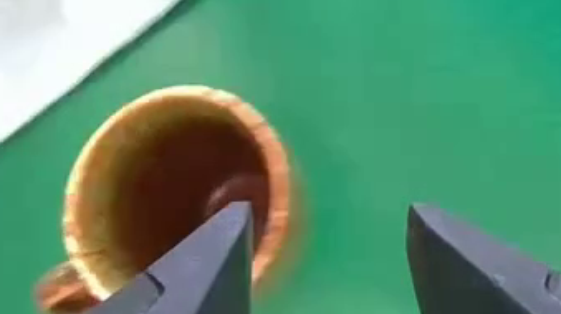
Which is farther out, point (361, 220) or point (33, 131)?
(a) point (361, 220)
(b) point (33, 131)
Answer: (b) point (33, 131)
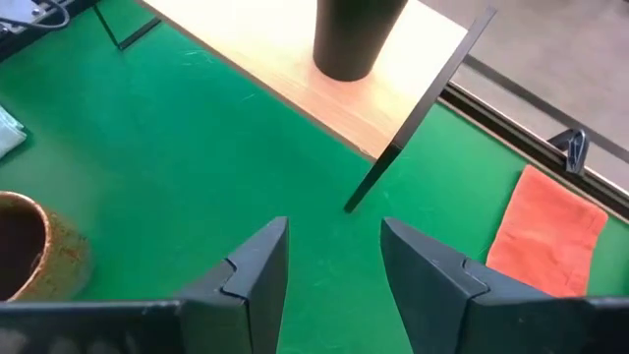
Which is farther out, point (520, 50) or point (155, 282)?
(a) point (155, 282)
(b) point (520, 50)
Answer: (b) point (520, 50)
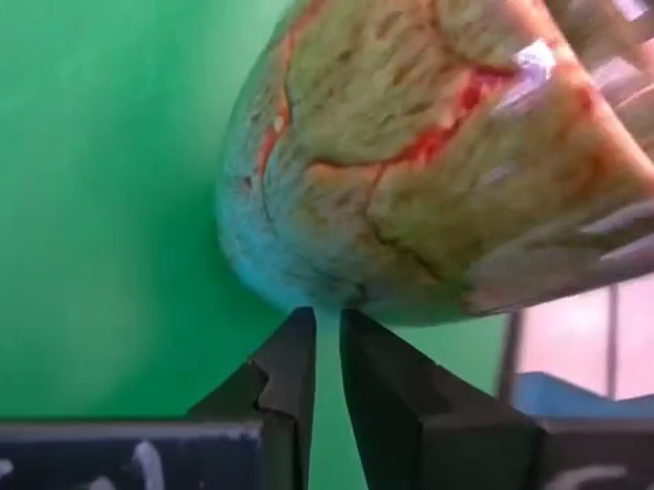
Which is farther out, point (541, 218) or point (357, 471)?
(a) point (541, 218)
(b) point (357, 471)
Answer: (b) point (357, 471)
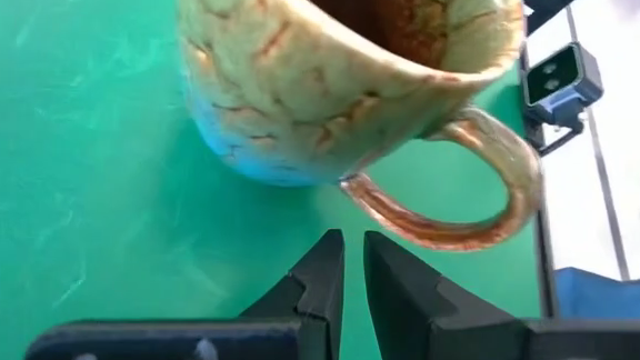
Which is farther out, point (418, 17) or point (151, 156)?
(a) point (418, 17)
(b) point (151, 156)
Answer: (b) point (151, 156)
